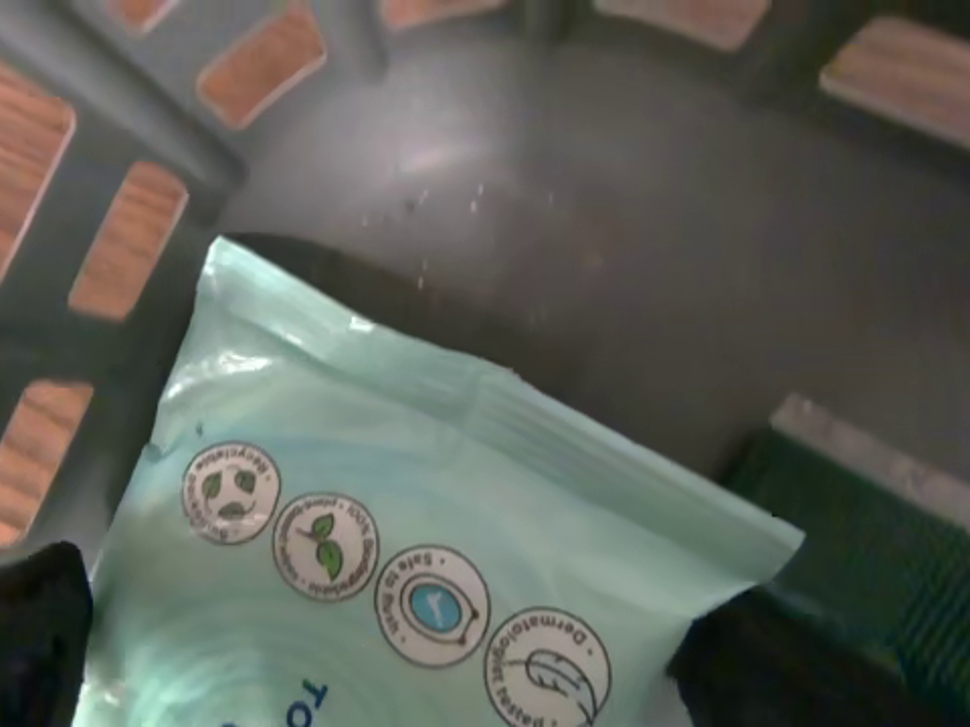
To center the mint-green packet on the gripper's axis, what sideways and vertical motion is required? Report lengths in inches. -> Shift it 0.1 in right and 0.5 in up.
